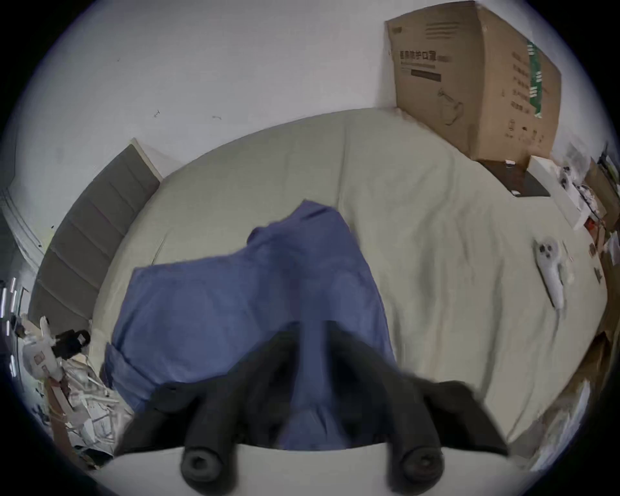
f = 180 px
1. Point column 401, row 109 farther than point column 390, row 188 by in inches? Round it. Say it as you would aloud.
thirteen inches
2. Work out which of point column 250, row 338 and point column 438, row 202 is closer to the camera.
point column 250, row 338
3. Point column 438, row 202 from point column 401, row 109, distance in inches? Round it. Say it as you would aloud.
twenty-nine inches
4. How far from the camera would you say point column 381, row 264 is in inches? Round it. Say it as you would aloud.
nine inches
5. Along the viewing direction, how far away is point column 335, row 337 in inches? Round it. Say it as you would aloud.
three inches
